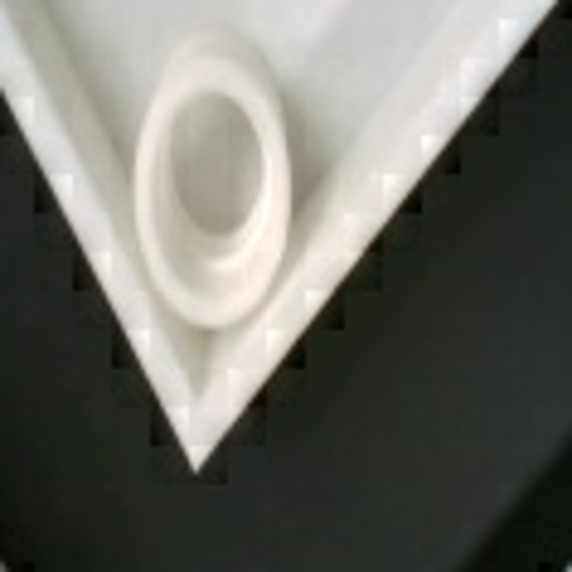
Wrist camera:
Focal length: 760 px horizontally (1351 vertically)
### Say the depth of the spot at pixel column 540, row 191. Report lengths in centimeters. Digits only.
19.0

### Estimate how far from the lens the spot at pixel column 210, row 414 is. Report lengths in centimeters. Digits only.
16.4

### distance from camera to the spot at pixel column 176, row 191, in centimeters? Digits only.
18.4

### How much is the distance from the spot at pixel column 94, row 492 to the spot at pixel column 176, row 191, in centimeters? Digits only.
5.0

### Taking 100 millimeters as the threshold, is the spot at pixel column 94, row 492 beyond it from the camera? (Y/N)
Y

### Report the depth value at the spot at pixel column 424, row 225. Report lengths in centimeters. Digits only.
19.0

